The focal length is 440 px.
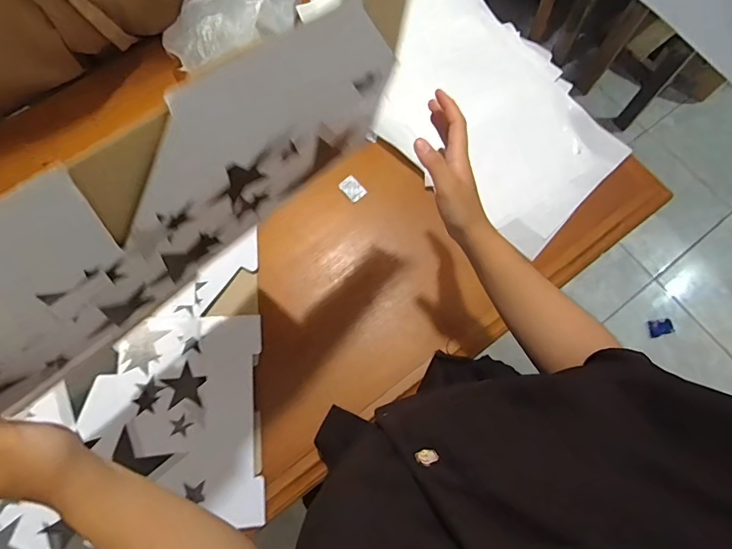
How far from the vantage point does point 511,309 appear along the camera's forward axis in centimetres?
45.5

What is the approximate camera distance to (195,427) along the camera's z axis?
58.7 cm

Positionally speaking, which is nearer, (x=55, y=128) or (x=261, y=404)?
(x=261, y=404)

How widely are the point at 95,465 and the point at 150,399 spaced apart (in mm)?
290

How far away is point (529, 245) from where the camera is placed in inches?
26.49

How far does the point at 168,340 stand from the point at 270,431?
0.19 meters

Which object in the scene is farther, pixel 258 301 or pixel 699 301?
pixel 699 301

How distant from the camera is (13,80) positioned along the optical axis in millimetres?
716

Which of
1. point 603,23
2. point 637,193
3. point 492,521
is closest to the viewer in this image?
point 492,521

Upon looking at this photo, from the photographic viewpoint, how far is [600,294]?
1367 millimetres

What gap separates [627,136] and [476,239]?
60.24 inches

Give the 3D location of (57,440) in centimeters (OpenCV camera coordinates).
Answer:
(-19.8, 10.7, 28.6)

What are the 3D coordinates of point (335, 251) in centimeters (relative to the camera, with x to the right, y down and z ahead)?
(-4.6, -3.4, 67.3)

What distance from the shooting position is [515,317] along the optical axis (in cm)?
45.5

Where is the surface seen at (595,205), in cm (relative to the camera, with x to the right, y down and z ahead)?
(35.4, -10.6, 68.4)

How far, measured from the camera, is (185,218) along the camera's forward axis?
1.021 feet

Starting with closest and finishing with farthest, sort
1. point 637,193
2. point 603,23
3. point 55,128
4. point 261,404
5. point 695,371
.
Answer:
point 261,404, point 637,193, point 55,128, point 695,371, point 603,23

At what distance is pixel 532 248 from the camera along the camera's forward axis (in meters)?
0.67

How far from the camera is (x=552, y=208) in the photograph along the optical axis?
695 millimetres

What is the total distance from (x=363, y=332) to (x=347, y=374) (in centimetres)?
6.5

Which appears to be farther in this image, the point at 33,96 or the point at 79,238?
the point at 33,96

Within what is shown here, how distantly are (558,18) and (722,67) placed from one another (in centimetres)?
79.8

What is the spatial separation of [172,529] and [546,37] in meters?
1.80
